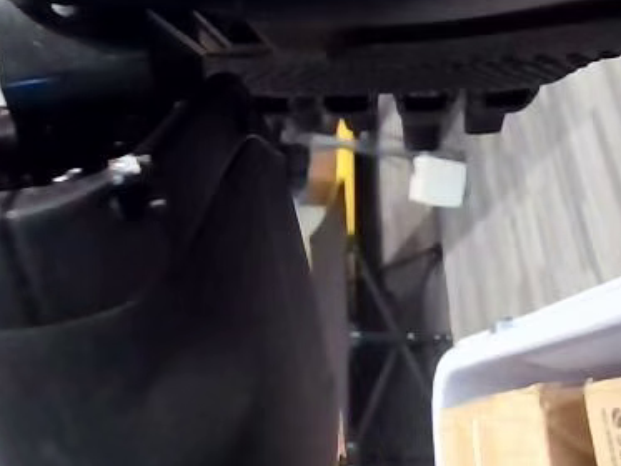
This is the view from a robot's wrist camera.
> Tell me if the surface at (538, 255) is beyond 3 meters from the camera. Format: JSON
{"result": false}
> Estimate how far from the lens the surface at (505, 44) is. Answer in metres. A rough figure will do. Format: JSON
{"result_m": 0.06}
> Calculate the distance from the surface at (505, 44) to the surface at (340, 72). Answer in metres. A rough figure will do. Format: JSON
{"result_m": 0.02}
> what is distance of the surface at (340, 72) to the camera
Answer in metres. A rough figure will do. Format: JSON
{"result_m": 0.07}
> Which one's further back, the surface at (275, 243) or the surface at (476, 343)? Format: JSON
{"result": "surface at (476, 343)"}
> Tell me the distance from the viewpoint to the surface at (267, 147). Answer in metres. A rough figure will do. Format: JSON
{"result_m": 0.07}
> Along the viewing direction, how far away is the surface at (272, 348)? Answer in metres. A rough figure will do. Format: JSON
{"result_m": 0.07}
